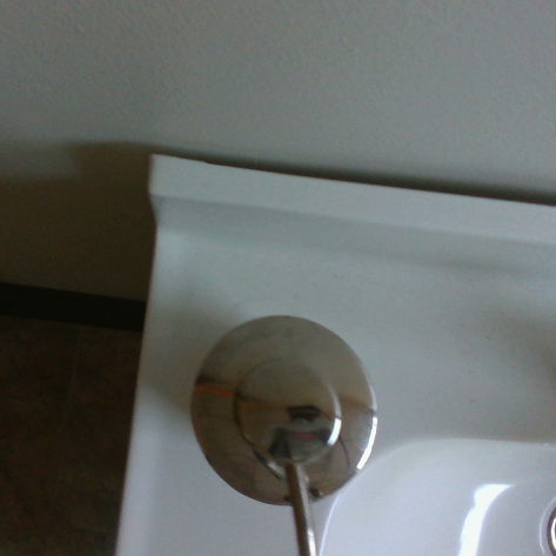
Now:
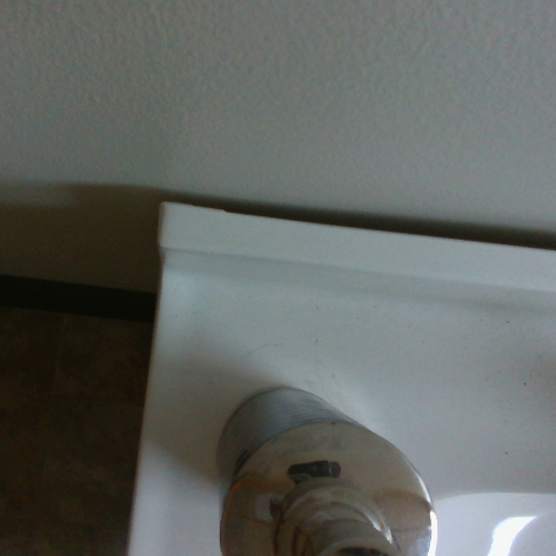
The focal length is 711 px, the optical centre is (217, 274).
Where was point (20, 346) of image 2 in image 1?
[38, 355]
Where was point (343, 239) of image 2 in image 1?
[315, 193]
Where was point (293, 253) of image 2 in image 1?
[270, 205]
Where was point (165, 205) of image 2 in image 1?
[154, 156]
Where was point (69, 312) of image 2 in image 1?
[86, 322]
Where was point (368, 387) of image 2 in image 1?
[343, 338]
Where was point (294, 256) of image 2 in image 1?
[271, 208]
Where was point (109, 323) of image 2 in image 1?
[124, 335]
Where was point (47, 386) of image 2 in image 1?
[63, 394]
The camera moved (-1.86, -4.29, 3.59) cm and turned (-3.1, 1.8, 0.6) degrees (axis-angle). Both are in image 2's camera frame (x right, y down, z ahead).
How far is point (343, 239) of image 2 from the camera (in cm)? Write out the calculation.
Match in image 1: (315, 193)
Lens distortion: small
Without the rotation = (315, 193) rotated by (3.1, -1.8, -0.6) degrees = (292, 153)
Shift in y = 153 - 239 = -86 px
Pixels from centre = 153 - 274 = -121 px
Depth = (focal length * move down - pixels from centre * move ahead) / shift = (711 * (-4.29) - (-121) * 3.59) / (-86) = (-3050.19 - (-434.39)) / (-86) = -2615.8 / (-86) = 30.4 cm
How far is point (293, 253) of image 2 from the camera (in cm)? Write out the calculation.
Match in image 1: (270, 205)
Lens distortion: small
Without the rotation = (270, 205) rotated by (3.1, -1.8, -0.6) degrees = (247, 166)
Shift in y = 166 - 253 = -87 px
Pixels from centre = 166 - 274 = -108 px
Depth = (focal length * move down - pixels from centre * move ahead) / shift = (711 * (-4.29) - (-108) * 3.59) / (-87) = (-3050.19 - (-387.72)) / (-87) = -2662.47 / (-87) = 30.6 cm
